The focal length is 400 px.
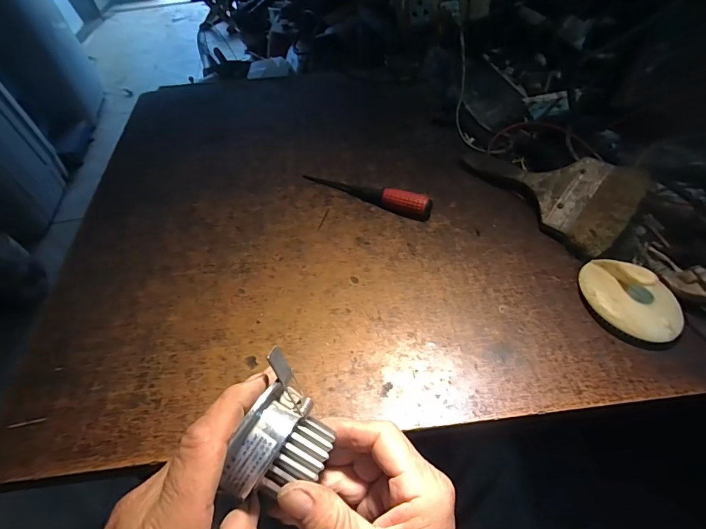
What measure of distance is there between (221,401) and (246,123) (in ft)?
1.683

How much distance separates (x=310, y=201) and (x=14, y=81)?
2196 millimetres

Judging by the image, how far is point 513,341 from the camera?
359mm

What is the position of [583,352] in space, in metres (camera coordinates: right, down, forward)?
(0.207, 0.079, 0.350)

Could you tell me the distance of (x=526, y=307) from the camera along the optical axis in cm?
38.2

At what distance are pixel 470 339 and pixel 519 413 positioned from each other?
0.236ft

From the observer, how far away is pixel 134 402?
1.097 feet

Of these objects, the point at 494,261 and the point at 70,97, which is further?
the point at 70,97

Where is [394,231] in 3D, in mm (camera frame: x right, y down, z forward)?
(48, -38, 450)

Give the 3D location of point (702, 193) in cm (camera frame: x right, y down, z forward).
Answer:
(38.7, -7.9, 43.0)

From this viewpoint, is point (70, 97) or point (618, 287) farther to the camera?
point (70, 97)

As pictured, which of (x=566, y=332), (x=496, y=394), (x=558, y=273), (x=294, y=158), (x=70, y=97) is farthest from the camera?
(x=70, y=97)

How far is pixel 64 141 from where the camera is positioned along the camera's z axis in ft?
6.529

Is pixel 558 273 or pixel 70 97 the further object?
pixel 70 97

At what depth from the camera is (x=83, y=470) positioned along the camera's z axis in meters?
0.302

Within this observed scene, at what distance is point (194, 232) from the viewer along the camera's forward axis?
1.510 feet

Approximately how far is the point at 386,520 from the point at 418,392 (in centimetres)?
12.5

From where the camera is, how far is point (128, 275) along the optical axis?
0.421m

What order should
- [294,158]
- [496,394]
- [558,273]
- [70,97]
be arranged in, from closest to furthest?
[496,394] < [558,273] < [294,158] < [70,97]

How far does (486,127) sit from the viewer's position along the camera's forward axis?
0.577m

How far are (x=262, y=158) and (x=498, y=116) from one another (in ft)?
1.160

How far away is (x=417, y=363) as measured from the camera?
13.70 inches

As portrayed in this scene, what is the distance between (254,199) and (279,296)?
0.511ft
